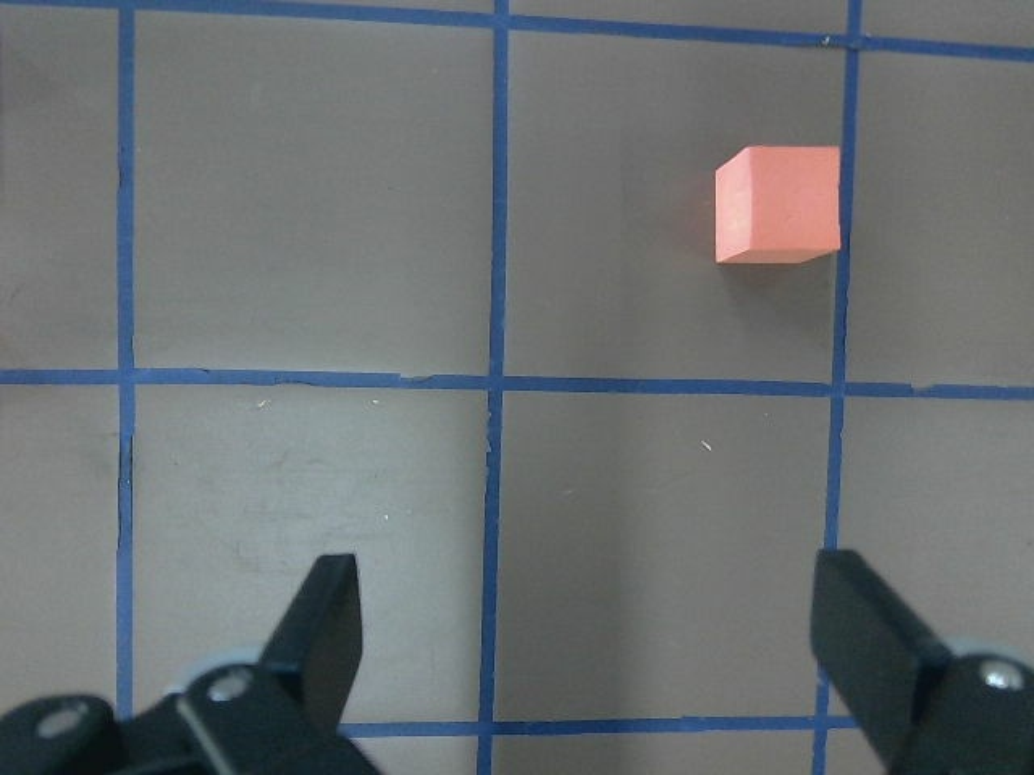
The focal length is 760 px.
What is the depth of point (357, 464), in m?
0.504
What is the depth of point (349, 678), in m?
0.135
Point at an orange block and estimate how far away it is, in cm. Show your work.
Position in the image: (777, 192)
Edge pixels: (716, 204), (837, 204)
Apparent span = 837 - 716 = 121 px
Actual span: about 7.7 cm
Distance from the camera = focal length * actual span / apparent span = 760 * 7.7 / 121 = 48.4 cm
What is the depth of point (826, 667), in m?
0.138
